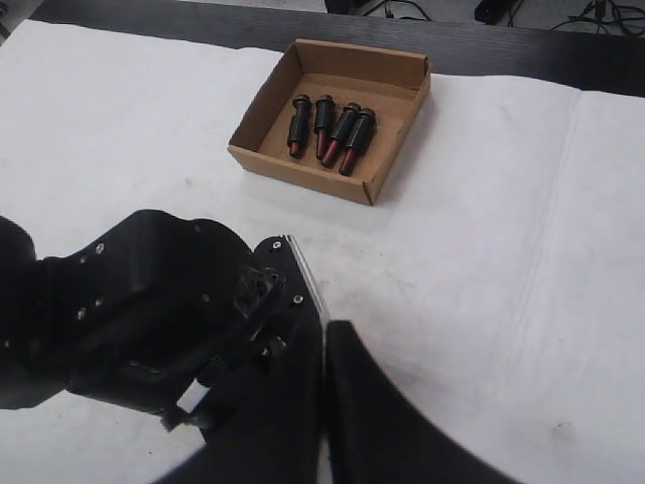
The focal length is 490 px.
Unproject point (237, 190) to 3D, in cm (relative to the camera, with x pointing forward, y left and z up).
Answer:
(50.6, 8.8, 3.0)

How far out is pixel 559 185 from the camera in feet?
1.382

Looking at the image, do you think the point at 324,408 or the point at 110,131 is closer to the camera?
the point at 324,408

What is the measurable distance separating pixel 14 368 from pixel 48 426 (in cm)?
28.3

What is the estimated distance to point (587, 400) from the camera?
338 millimetres

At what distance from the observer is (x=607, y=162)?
42.0 centimetres

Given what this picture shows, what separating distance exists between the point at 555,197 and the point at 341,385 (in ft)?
1.261

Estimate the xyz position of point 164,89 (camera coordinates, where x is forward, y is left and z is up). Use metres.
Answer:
(0.614, 0.196, 0.161)

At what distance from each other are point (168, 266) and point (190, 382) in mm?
87

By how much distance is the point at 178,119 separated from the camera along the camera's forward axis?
1.903 feet

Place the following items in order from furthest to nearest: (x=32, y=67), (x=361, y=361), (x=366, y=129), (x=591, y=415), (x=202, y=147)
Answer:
(x=32, y=67) > (x=202, y=147) > (x=366, y=129) > (x=591, y=415) > (x=361, y=361)

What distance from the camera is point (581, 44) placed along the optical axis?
493mm

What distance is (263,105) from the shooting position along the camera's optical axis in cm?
52.0

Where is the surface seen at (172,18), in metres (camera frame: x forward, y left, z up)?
(0.692, 0.209, 0.279)

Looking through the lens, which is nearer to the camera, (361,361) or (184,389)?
(361,361)

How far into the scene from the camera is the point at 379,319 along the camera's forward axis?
402 mm

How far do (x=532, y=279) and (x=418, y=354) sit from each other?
10.6cm

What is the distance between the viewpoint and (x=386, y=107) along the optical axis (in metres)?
0.508

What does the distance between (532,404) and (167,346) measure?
0.848 feet

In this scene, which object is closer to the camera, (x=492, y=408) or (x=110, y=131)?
(x=492, y=408)

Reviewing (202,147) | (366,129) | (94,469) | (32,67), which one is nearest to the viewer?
(94,469)

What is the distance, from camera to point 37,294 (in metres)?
0.210

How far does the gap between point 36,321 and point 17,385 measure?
30mm
